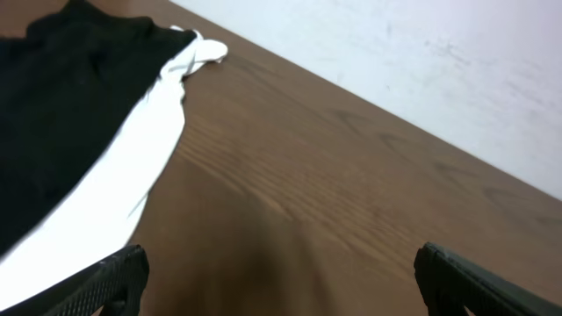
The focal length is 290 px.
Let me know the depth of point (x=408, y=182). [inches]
17.2 in
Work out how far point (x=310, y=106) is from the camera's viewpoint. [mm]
489 mm
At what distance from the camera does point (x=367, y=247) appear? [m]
0.325 m
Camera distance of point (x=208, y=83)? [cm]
43.7 cm
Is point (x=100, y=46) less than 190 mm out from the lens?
No
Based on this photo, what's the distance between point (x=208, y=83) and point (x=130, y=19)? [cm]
17.4 cm
